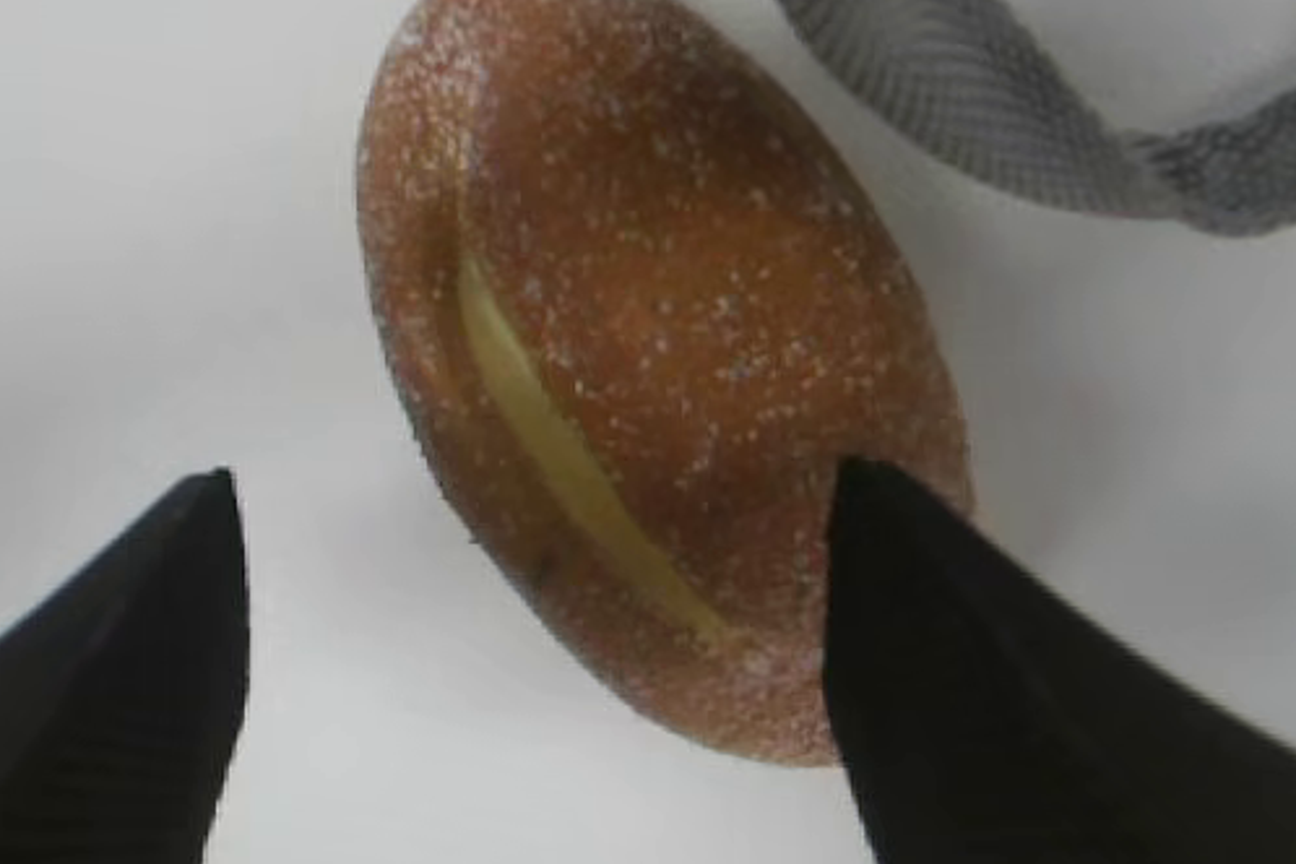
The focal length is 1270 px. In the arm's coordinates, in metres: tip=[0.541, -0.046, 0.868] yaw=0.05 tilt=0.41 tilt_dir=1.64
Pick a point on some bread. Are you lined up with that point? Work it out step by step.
Bread: pixel (649, 308)
Going straight down, the gripper lands at: (534, 502)
Gap right in the picture ≈ 0.013 m
Gap up in the picture ≈ 0.022 m
Picture right, in the arm's axes = (cos(yaw), sin(yaw)) = (cos(0.05), sin(0.05)) = (0.999, 0.050)
Picture up, in the arm's axes = (-sin(yaw), cos(yaw)) = (-0.050, 0.999)
Move = gap right · picture right + gap up · picture up = 0.013 · (0.999, 0.050) + 0.022 · (-0.050, 0.999) = (0.012, 0.023) m
New position = tip + move = (0.541, -0.046) + (0.012, 0.023) = (0.553, -0.023) m
Distance to move = √(0.012² + 0.023²) = 0.026 m
Lined up (within 0.02 m)? 0.026 ≥ 0.02, so no
